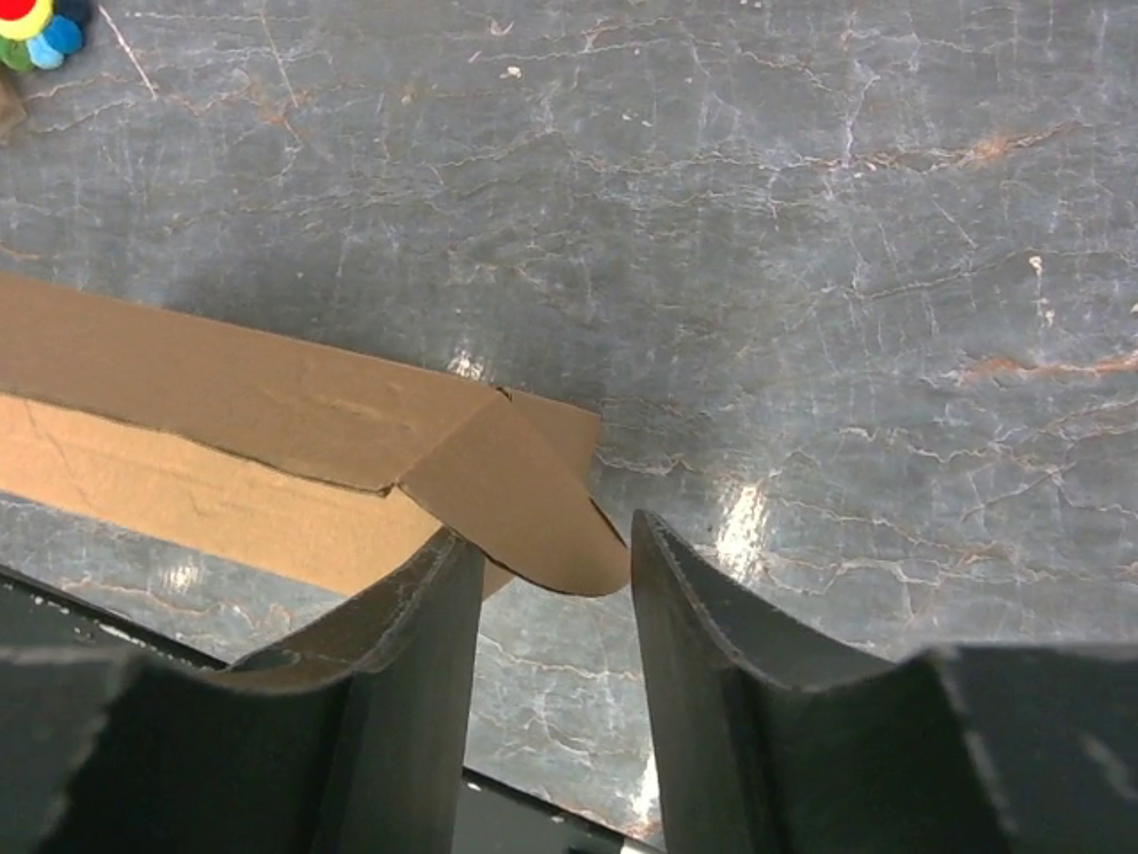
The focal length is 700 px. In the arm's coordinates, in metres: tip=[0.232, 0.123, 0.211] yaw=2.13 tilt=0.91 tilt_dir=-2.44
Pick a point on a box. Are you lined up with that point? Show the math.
Box: at (303, 461)
Going straight down, the gripper lands at: (635, 483)
Gap right in the picture ≈ -0.059 m
Gap up in the picture ≈ 0.015 m
Picture right, in the arm's axes = (cos(yaw), sin(yaw)) = (cos(2.13), sin(2.13)) = (-0.531, 0.848)
Picture up, in the arm's axes = (-sin(yaw), cos(yaw)) = (-0.848, -0.531)
Move = gap right × picture right + gap up × picture up = -0.059 × (-0.531, 0.848) + 0.015 × (-0.848, -0.531) = (0.019, -0.058) m
Goal = tip + move = (0.232, 0.123) + (0.019, -0.058) = (0.251, 0.065) m
Length of the move = √(0.019² + (-0.058)²) = 0.061 m
Lined up (within 0.02 m)? 0.061 ≥ 0.02, so no
